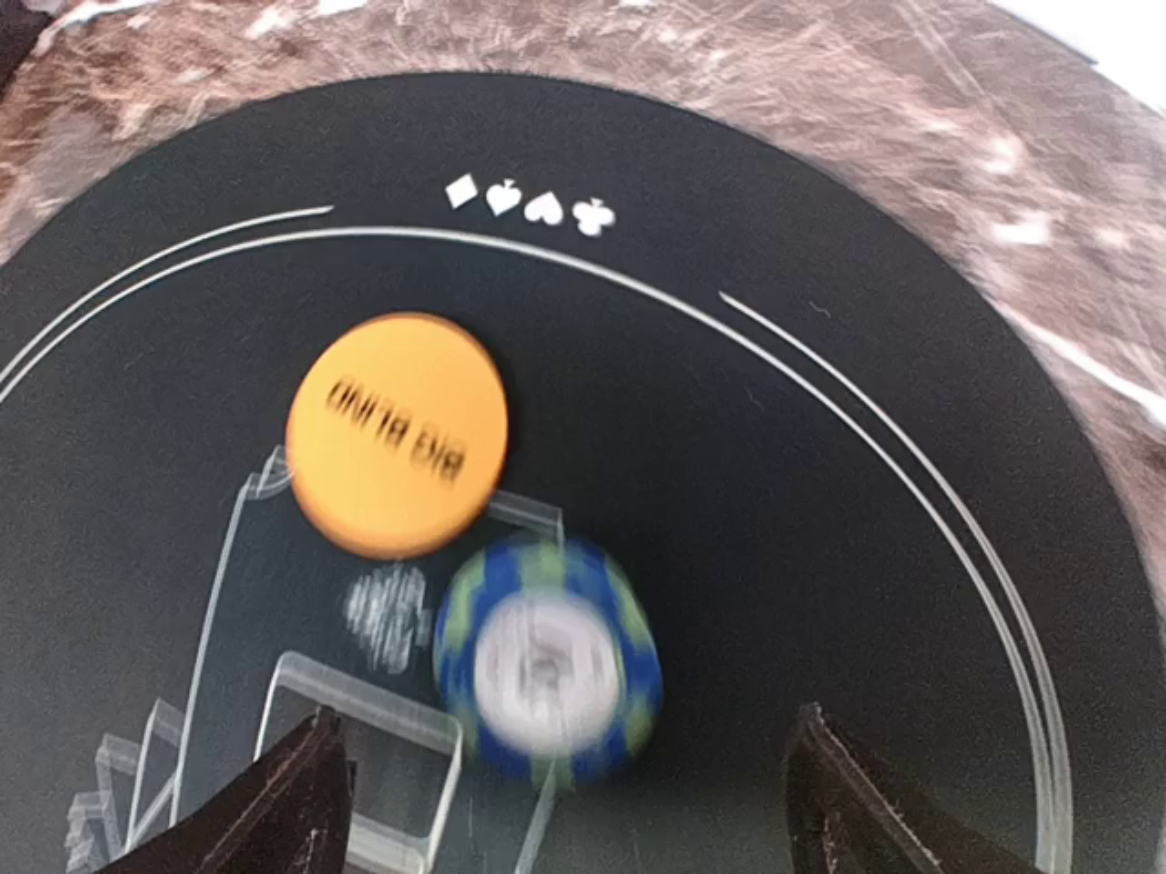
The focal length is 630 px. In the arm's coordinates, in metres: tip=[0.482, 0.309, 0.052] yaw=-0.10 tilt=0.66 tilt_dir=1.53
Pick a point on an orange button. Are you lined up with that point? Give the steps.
Orange button: pixel (399, 432)
Going straight down, the gripper lands at: (572, 735)
Offset right in the picture: about -0.036 m
Offset up in the picture: about 0.060 m
Picture right, in the arm's axes = (cos(yaw), sin(yaw)) = (cos(-0.10), sin(-0.10)) = (0.995, -0.100)
Picture up, in the arm's axes = (-sin(yaw), cos(yaw)) = (0.100, 0.995)
Move = offset right * picture right + offset up * picture up = -0.036 * (0.995, -0.100) + 0.060 * (0.100, 0.995) = (-0.030, 0.063) m
New position = tip + move = (0.482, 0.309) + (-0.030, 0.063) = (0.452, 0.372) m
Length of the move = sqrt((-0.030)^2 + 0.063^2) = 0.070 m
Lined up (within 0.02 m)? 0.070 >= 0.02, so no
